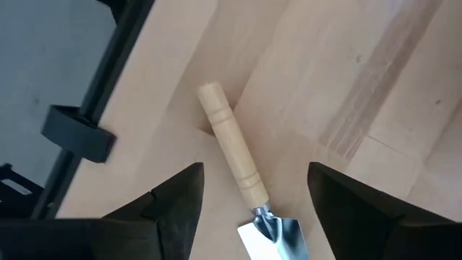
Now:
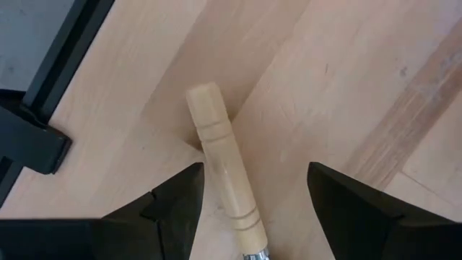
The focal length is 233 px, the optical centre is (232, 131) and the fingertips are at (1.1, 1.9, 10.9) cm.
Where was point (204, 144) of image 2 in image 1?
[214, 126]
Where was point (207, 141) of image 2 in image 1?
[216, 123]
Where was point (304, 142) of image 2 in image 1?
[289, 120]
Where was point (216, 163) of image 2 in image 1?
[223, 138]
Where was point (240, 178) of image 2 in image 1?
[242, 149]
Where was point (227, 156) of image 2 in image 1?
[231, 132]
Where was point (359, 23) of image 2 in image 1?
[320, 26]
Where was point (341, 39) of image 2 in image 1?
[308, 39]
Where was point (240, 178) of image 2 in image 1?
[242, 150]
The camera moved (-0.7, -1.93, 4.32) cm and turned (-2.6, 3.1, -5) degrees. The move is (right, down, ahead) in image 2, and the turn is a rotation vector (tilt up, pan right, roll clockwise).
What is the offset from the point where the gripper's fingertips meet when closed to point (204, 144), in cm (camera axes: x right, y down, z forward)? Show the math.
Same point in image 1: (214, 126)
Lens distortion: small
With the camera's turn undone = (214, 126) rotated by (2.6, -3.1, 5) degrees = (202, 113)
Parallax in y = 113 - 144 = -31 px
Pixels from centre = 113 - 131 = -18 px
Depth = (focal length · move down - pixels from centre · move ahead) / parallax = (233 · (-1.93) - (-18) · 4.32) / (-31) = (-449.69 - (-77.76)) / (-31) = -371.93 / (-31) = 12.0 cm
Right of the camera = (x - centre x) · depth / focal length = (204 - 232) · 12.0 / 233 = -1.4 cm
Down from the camera = (y - centre y) · depth / focal length = (144 - 131) · 12.0 / 233 = 0.7 cm
From the fingertips = (right, down, depth) - fingertips = (-1.4, 0.7, 12.0) - (1.1, 1.9, 10.9) = (-2.5, -1.2, 1.1) cm
Would the fingertips close on that exact spot? maybe
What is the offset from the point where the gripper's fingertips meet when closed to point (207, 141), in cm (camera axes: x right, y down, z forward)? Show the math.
Same point in image 1: (216, 123)
Lens distortion: small
With the camera's turn undone = (216, 123) rotated by (2.6, -3.1, 5) degrees = (204, 110)
Parallax in y = 110 - 141 = -31 px
Pixels from centre = 110 - 131 = -21 px
Depth = (focal length · move down - pixels from centre · move ahead) / parallax = (233 · (-1.93) - (-21) · 4.32) / (-31) = (-449.69 - (-90.72)) / (-31) = -358.97 / (-31) = 11.6 cm
Right of the camera = (x - centre x) · depth / focal length = (207 - 232) · 11.6 / 233 = -1.2 cm
Down from the camera = (y - centre y) · depth / focal length = (141 - 131) · 11.6 / 233 = 0.5 cm
From the fingertips = (right, down, depth) - fingertips = (-1.2, 0.5, 11.6) - (1.1, 1.9, 10.9) = (-2.3, -1.4, 0.7) cm
Would the fingertips close on that exact spot? maybe
